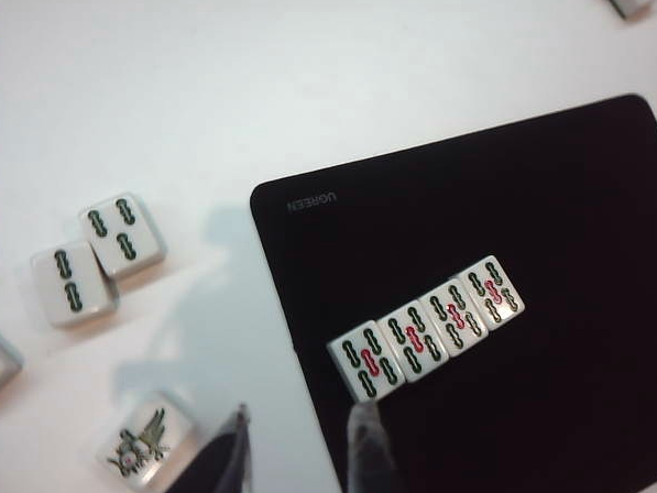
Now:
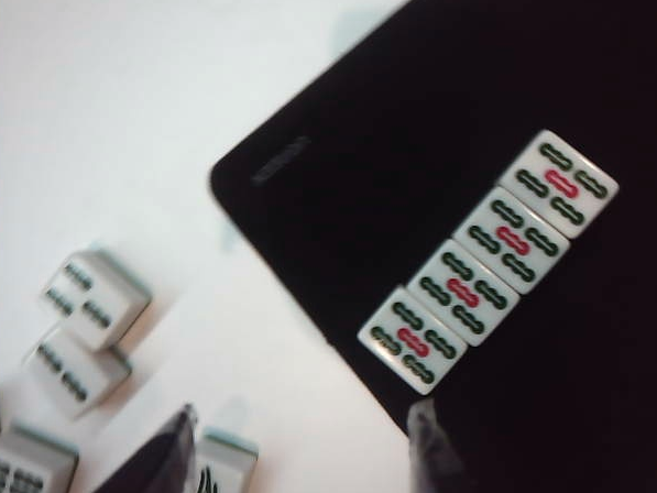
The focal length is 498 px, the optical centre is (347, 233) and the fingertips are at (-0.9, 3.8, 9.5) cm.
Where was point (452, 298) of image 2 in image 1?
[406, 340]
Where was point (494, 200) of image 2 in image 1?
[451, 285]
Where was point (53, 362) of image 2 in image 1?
[66, 268]
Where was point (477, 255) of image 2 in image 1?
[431, 317]
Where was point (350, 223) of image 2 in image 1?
[345, 265]
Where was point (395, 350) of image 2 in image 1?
[355, 363]
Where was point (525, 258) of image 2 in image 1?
[460, 331]
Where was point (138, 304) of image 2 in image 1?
[159, 255]
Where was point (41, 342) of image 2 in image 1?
[61, 248]
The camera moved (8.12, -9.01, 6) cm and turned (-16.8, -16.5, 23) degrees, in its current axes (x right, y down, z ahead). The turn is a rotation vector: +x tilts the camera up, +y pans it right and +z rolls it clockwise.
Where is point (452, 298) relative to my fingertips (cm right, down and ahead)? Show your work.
In image 1: (406, 340)
Lens distortion: small
Without the rotation = (406, 340) rotated by (16.8, 16.5, -23) degrees = (567, 134)
Parallax in y = 134 − 298 = -164 px
Pixels from centre = 134 − 233 = -99 px
Depth = (focal length × move down − pixels from centre × move ahead) ÷ parallax = (498 × (-9.01) − (-99) × 6) ÷ (-164) = (-4486.98 − (-594)) ÷ (-164) = -3892.98 ÷ (-164) = 23.7 cm
Right of the camera = (x − centre x) × depth ÷ focal length = (452 − 347) × 23.7 ÷ 498 = 5.0 cm
Down from the camera = (y − centre y) × depth ÷ focal length = (298 − 233) × 23.7 ÷ 498 = 3.1 cm
From the fingertips = (right, down, depth) − fingertips = (5.0, 3.1, 23.7) − (-0.9, 3.8, 9.5) = (5.9, -0.7, 14.2) cm
Between the fingers? no
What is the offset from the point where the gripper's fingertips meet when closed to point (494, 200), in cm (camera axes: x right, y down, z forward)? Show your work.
In image 1: (451, 285)
Lens distortion: small
Without the rotation = (451, 285) rotated by (16.8, 16.5, -23) degrees = (600, 55)
Parallax in y = 55 − 200 = -145 px
Pixels from centre = 55 − 233 = -178 px
Depth = (focal length × move down − pixels from centre × move ahead) ÷ parallax = (498 × (-9.01) − (-178) × 6) ÷ (-145) = (-4486.98 − (-1068)) ÷ (-145) = -3418.98 ÷ (-145) = 23.6 cm
Right of the camera = (x − centre x) × depth ÷ focal length = (494 − 347) × 23.6 ÷ 498 = 7.0 cm
Down from the camera = (y − centre y) × depth ÷ focal length = (200 − 233) × 23.6 ÷ 498 = -1.6 cm
From the fingertips = (right, down, depth) − fingertips = (7.0, -1.6, 23.6) − (-0.9, 3.8, 9.5) = (7.9, -5.4, 14.1) cm
Between the fingers? no
